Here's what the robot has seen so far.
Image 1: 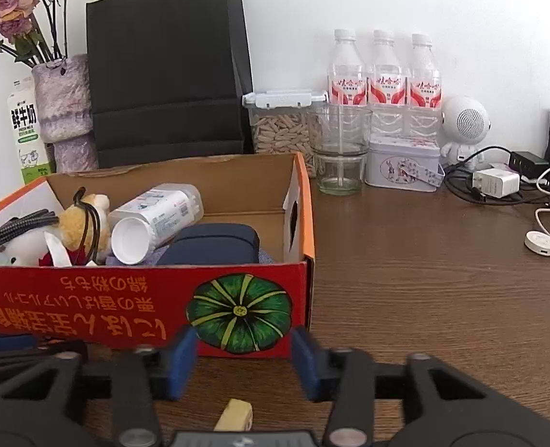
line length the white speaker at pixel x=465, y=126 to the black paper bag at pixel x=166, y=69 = 46.4 cm
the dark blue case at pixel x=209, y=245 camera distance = 25.4 cm
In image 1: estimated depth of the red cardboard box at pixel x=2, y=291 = 19.4 cm
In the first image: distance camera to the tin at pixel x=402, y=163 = 46.6 cm
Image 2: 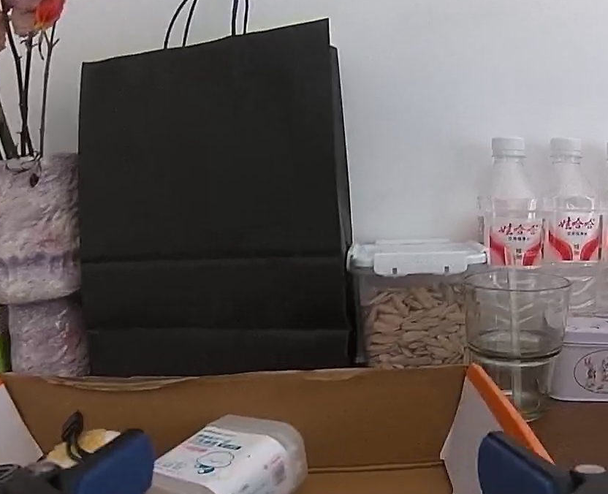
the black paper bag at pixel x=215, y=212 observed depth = 47.0 cm
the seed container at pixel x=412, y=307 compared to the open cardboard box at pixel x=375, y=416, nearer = the open cardboard box
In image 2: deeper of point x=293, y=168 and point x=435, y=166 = point x=435, y=166
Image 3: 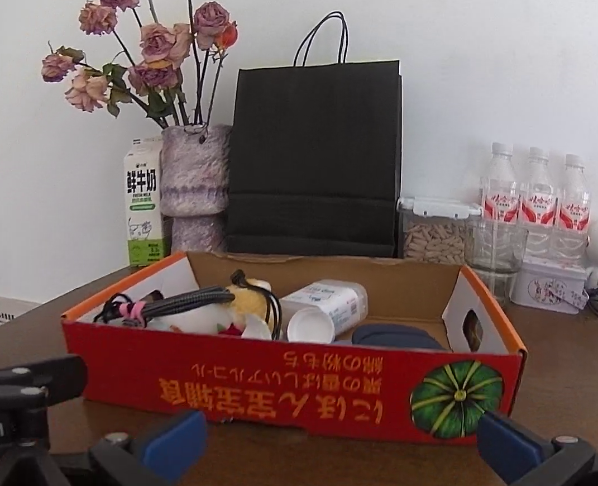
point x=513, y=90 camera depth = 58.4 cm
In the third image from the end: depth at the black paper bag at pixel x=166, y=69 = 48.1 cm
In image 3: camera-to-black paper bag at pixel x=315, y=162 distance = 59.4 cm
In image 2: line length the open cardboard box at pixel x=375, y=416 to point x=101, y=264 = 30.5 cm
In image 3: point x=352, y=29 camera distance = 64.8 cm
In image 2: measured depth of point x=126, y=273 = 48.9 cm
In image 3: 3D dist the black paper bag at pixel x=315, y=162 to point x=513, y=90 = 34.9 cm
